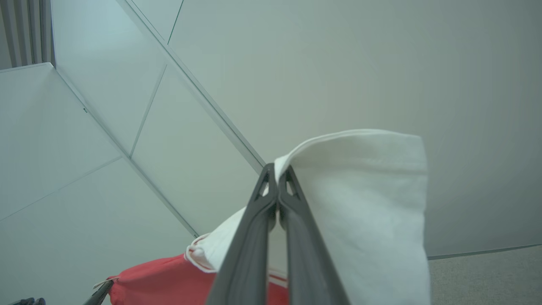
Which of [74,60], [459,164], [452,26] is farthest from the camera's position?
[74,60]

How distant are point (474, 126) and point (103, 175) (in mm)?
1477

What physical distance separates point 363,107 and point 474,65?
219mm

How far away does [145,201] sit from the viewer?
1.172 metres

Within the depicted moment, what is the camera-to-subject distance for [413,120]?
48.6 centimetres

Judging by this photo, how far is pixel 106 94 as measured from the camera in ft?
3.113

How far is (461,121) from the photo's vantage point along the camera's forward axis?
439 mm

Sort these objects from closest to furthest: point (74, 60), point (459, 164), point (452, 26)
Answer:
point (452, 26), point (459, 164), point (74, 60)

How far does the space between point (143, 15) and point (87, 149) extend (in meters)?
0.813

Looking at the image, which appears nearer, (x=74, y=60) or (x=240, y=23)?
(x=240, y=23)

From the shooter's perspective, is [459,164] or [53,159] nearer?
[459,164]

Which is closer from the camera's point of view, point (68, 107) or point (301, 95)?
point (301, 95)

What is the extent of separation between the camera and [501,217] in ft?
1.590

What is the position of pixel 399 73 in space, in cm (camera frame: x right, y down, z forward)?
(28.6, -16.9, 45.6)

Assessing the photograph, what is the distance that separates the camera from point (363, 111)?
535 millimetres

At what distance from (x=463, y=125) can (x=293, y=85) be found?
40.4 centimetres

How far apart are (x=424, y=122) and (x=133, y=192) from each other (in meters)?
1.330

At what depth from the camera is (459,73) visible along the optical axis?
40.2 cm

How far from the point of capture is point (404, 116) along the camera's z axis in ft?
1.617

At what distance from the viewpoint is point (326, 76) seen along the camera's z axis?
536 mm

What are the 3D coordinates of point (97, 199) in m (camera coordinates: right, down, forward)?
(-0.877, 0.251, 1.048)

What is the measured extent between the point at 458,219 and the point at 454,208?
0.039 metres

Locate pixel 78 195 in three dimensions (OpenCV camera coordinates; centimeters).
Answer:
(-94.4, 22.6, 101.4)
